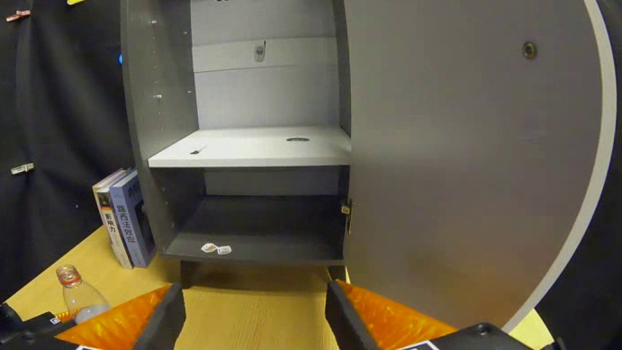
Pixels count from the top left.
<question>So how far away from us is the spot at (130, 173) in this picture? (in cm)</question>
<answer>Roughly 55.7 cm from the viewpoint.</answer>
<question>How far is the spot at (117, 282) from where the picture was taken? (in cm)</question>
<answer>About 50.5 cm from the camera.</answer>
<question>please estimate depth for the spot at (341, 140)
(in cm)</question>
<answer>48.4 cm.</answer>
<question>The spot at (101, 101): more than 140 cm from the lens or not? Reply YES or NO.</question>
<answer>NO.</answer>
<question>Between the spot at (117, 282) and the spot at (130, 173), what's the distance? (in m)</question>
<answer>0.295 m or so.</answer>
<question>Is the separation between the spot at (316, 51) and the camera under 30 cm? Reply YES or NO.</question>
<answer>NO.</answer>
